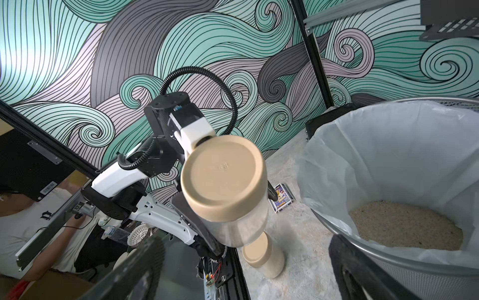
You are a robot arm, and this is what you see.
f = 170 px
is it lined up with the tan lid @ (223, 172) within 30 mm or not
Yep.
